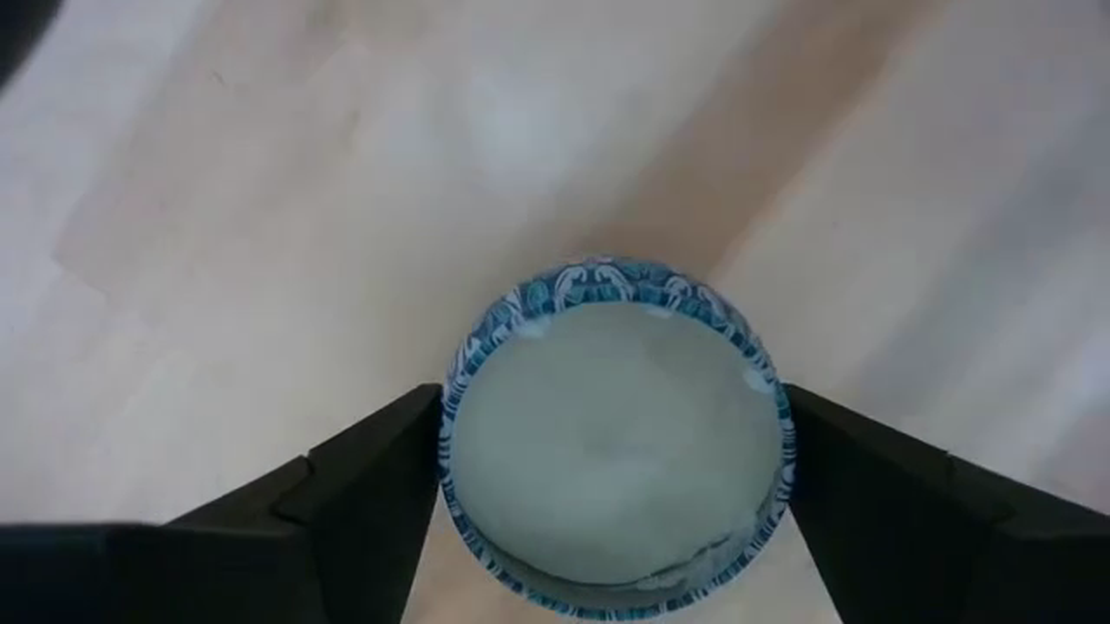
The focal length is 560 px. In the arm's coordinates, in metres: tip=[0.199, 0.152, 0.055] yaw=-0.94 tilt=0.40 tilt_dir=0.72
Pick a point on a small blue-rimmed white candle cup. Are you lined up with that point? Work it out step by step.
Small blue-rimmed white candle cup: at (618, 451)
Spot straight below the gripper: (611, 418)
Gap right in the image ≈ 0.001 m
Gap up in the image ≈ -0.004 m
Image right, in the arm's axes = (cos(yaw), sin(yaw)) = (cos(-0.94), sin(-0.94)) = (0.590, -0.808)
Image up, in the arm's axes = (-sin(yaw), cos(yaw)) = (0.808, 0.590)
Move = gap right · image right + gap up · image up = 0.001 · (0.590, -0.808) + (-0.004) · (0.808, 0.590) = (-0.003, -0.003) m
Target = tip + move = (0.199, 0.152) + (-0.003, -0.003) = (0.196, 0.149) m
Length of the move = √((-0.003)² + (-0.003)²) = 0.004 m
Lined up (within 0.02 m)? 0.004 < 0.02, so yes
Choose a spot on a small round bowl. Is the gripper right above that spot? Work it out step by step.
Small round bowl: at (599, 279)
Spot straight below the gripper: (611, 418)
Gap right in the image ≈ -0.003 m
Gap up in the image ≈ 0.025 m
Image right, in the arm's axes = (cos(yaw), sin(yaw)) = (cos(-0.94), sin(-0.94)) = (0.590, -0.808)
Image up, in the arm's axes = (-sin(yaw), cos(yaw)) = (0.808, 0.590)
Move = gap right · image right + gap up · image up = -0.003 · (0.590, -0.808) + 0.025 · (0.808, 0.590) = (0.018, 0.017) m
Target = tip + move = (0.199, 0.152) + (0.018, 0.017) = (0.217, 0.169) m
Length of the move = √(0.018² + 0.017²) = 0.025 m
Lined up (within 0.02 m)? 0.025 ≥ 0.02, so no
